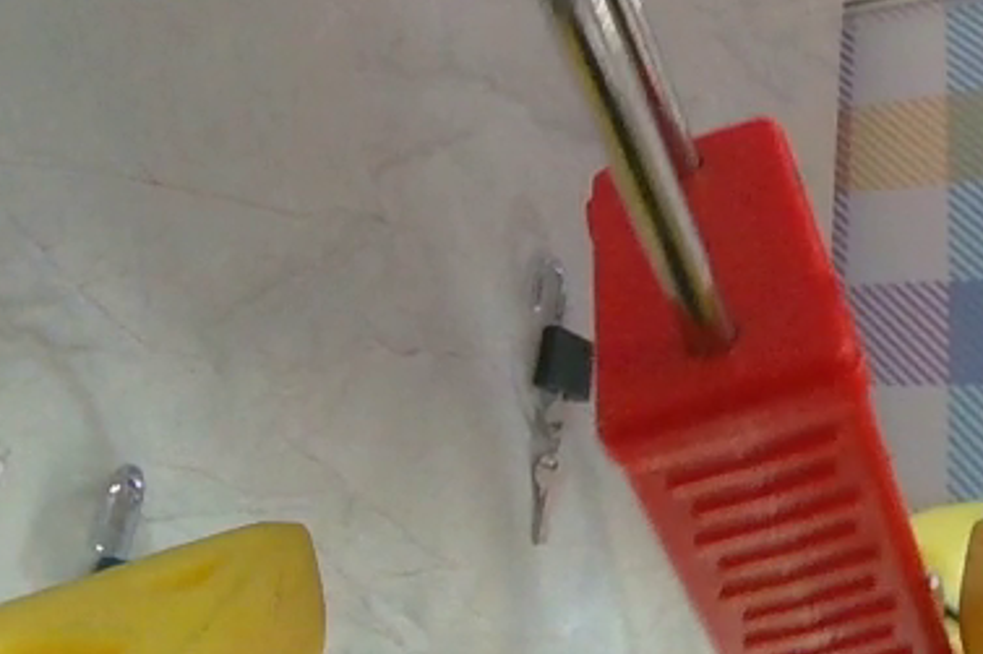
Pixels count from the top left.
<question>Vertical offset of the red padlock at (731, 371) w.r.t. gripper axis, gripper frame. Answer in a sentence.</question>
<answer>Shift 2.9 cm up to line up.</answer>
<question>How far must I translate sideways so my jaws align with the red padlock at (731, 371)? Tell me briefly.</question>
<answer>For the red padlock at (731, 371): 0.6 cm right.</answer>
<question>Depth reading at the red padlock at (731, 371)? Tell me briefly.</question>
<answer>7.3 cm or so.</answer>
